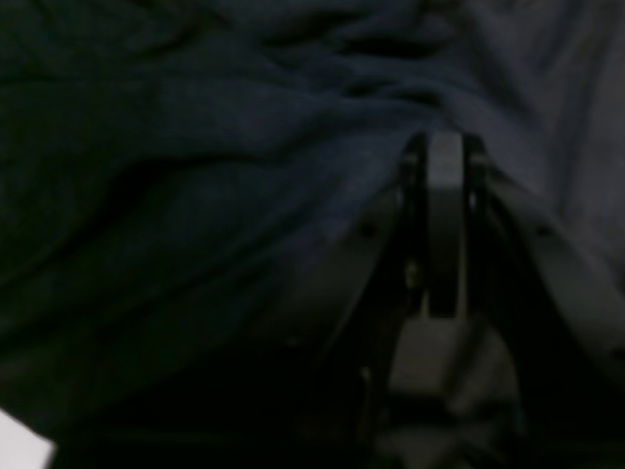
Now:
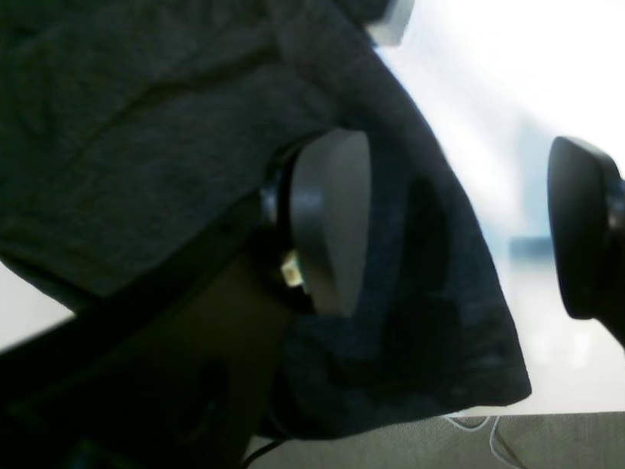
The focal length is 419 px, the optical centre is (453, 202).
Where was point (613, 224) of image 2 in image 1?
on the gripper
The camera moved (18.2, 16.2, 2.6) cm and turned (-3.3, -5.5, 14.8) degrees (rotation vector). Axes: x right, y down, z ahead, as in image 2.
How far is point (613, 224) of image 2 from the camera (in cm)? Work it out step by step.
Same point in image 1: it moves with the camera, so can't triangulate
Depth ~ 8.0 cm
